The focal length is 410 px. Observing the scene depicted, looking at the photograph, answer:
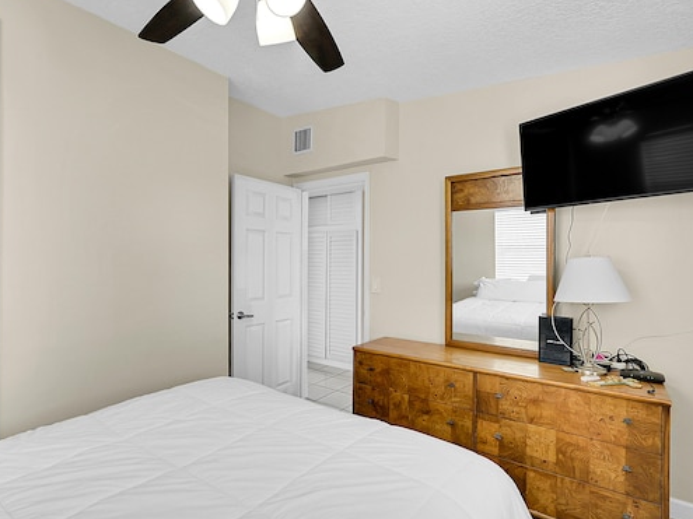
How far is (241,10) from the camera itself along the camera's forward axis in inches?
83.6

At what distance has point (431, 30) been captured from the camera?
87.9 inches

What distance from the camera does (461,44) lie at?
2.37 metres

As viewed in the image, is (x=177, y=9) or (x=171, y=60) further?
(x=171, y=60)

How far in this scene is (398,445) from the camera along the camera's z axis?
4.73ft

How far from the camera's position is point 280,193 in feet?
11.8

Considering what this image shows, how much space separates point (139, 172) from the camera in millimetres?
2452

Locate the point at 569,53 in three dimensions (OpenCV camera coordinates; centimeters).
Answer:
(131, -121, 241)

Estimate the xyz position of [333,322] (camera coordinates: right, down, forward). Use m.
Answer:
(-0.14, 0.75, 4.95)

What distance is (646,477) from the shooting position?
1.88m

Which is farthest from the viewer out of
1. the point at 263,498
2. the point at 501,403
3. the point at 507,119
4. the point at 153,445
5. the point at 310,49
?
the point at 507,119

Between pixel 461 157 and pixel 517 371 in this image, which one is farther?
pixel 461 157

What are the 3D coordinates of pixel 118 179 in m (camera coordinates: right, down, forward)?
(-1.28, -0.45, 2.35)

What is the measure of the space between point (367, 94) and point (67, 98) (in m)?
1.94

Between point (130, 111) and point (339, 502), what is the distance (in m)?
2.35

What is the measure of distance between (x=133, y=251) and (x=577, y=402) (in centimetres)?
255

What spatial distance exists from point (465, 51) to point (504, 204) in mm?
996

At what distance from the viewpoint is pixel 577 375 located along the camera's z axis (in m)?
2.23

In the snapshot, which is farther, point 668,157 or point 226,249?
point 226,249

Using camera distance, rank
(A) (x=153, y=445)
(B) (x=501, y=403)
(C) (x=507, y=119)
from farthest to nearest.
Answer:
(C) (x=507, y=119) > (B) (x=501, y=403) > (A) (x=153, y=445)

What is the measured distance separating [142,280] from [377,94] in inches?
83.4

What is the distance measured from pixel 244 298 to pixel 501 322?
1947 mm

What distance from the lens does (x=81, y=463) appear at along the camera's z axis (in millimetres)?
1324
